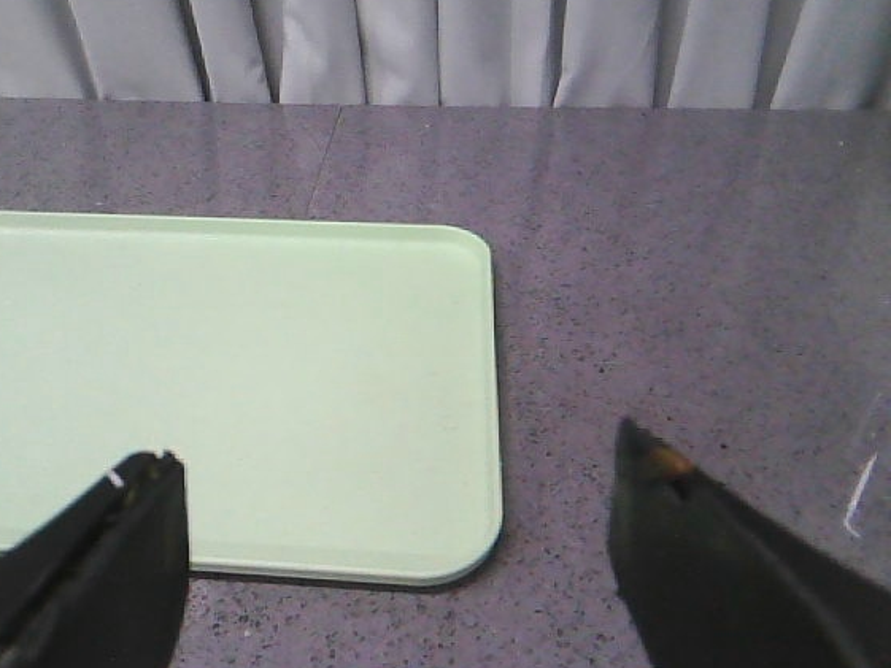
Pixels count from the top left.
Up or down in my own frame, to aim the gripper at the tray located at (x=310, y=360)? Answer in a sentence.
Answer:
The gripper should go down.
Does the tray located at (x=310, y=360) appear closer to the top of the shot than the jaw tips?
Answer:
Yes.
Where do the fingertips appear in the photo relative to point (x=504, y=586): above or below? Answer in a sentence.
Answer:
In the photo, the fingertips are above point (x=504, y=586).
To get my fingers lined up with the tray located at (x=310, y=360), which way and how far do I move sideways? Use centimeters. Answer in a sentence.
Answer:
I'd say 4.2 centimetres to the left.
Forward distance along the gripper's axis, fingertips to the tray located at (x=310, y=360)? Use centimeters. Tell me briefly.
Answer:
Looks like 28.4 centimetres.
